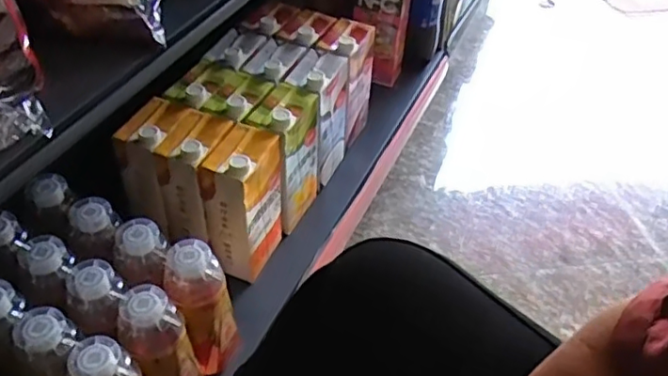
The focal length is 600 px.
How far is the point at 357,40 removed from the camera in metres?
0.96

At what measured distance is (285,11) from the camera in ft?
3.40

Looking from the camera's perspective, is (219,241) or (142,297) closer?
(142,297)

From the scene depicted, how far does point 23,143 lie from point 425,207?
0.89 m

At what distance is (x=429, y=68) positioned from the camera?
50.68 inches

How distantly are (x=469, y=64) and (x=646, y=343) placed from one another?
4.662 ft

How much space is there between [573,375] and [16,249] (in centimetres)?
60.3

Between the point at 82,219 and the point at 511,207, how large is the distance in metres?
0.83

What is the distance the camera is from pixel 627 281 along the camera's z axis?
3.548ft

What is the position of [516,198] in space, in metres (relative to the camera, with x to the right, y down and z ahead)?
(0.374, 0.022, 1.228)

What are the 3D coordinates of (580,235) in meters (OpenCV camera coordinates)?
(0.477, 0.092, 1.162)

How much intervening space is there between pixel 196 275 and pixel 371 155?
0.54m

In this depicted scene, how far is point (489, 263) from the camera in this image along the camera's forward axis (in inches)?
43.09

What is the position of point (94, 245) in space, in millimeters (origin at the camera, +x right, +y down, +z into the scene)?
(-275, 66, 691)

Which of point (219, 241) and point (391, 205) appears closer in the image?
point (219, 241)

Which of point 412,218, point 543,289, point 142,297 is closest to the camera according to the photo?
point 142,297

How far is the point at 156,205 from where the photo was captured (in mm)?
830

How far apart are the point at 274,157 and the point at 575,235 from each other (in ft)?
2.21

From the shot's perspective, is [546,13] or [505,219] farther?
[546,13]

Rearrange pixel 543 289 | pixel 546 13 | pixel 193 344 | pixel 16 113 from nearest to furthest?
pixel 16 113 → pixel 193 344 → pixel 543 289 → pixel 546 13

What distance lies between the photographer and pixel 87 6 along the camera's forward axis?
1.533ft

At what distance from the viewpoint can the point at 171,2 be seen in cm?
64.4

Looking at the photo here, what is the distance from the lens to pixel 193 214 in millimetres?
801
